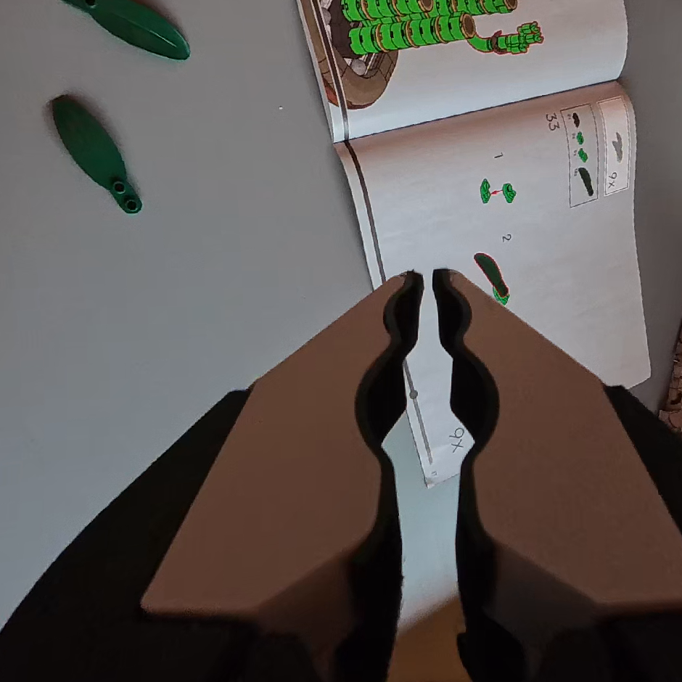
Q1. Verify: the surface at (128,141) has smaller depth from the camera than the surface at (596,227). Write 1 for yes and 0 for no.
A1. 1

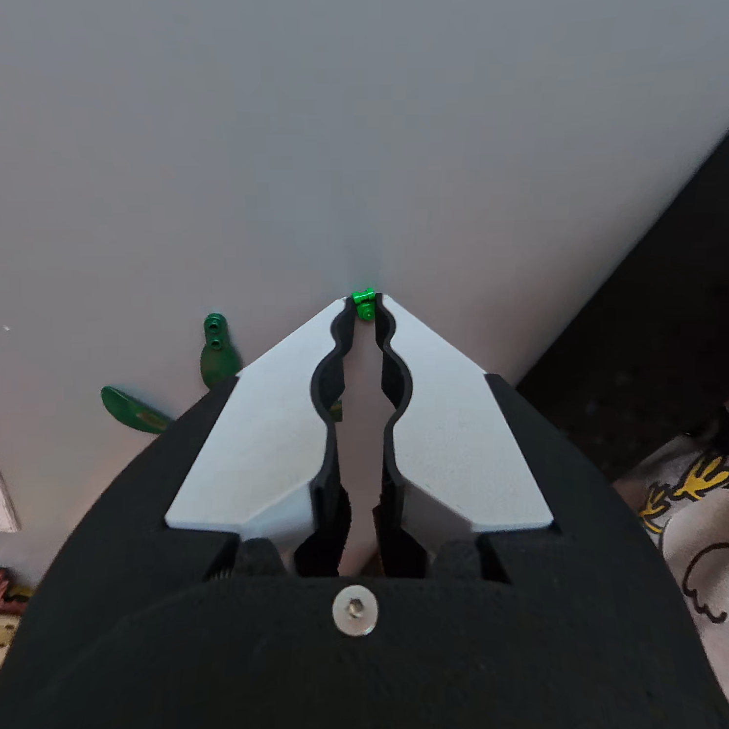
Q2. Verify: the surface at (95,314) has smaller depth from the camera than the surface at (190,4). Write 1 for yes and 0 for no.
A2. 0

